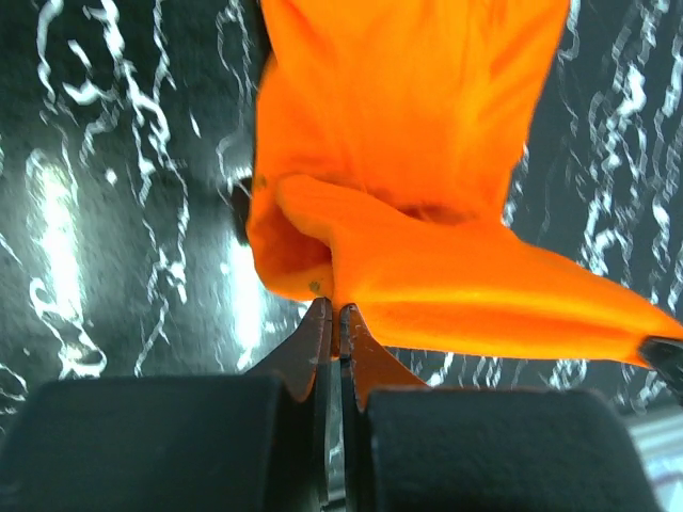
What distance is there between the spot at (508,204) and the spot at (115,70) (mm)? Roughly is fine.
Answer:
The distance separating the spot at (508,204) and the spot at (115,70) is roughly 309 mm.
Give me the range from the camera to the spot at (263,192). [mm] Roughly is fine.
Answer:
The distance from the camera to the spot at (263,192) comes out to 278 mm.
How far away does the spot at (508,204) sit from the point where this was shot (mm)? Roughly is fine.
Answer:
In this image, the depth of the spot at (508,204) is roughly 362 mm.
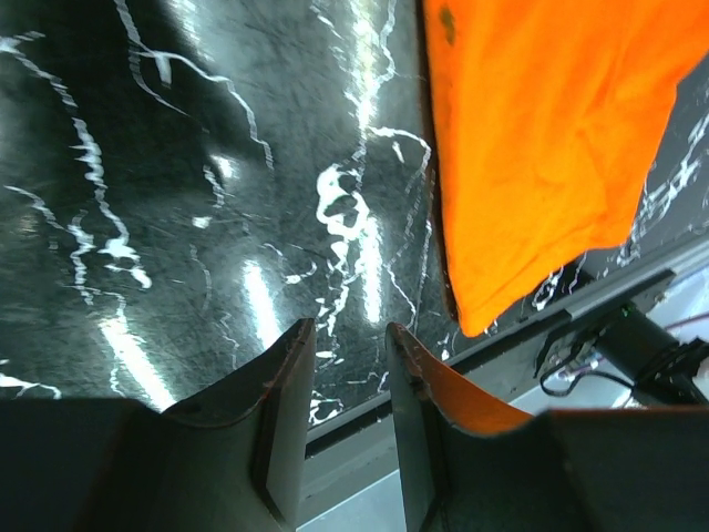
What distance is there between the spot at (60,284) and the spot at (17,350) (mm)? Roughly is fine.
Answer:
The distance separating the spot at (60,284) and the spot at (17,350) is roughly 34 mm.
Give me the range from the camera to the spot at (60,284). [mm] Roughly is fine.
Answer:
The distance from the camera to the spot at (60,284) comes out to 155 mm.
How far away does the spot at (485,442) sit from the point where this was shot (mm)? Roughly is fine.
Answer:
In this image, the depth of the spot at (485,442) is roughly 43 mm.
